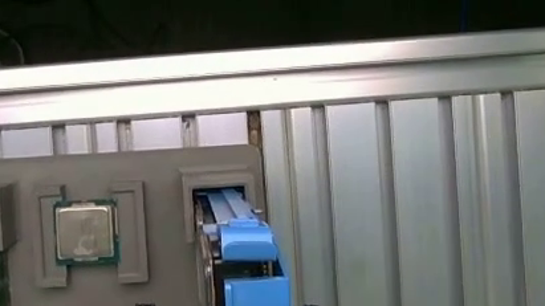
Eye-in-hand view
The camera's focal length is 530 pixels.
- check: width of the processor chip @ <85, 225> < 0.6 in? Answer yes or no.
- no
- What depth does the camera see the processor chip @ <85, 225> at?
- Around 30.1 cm.
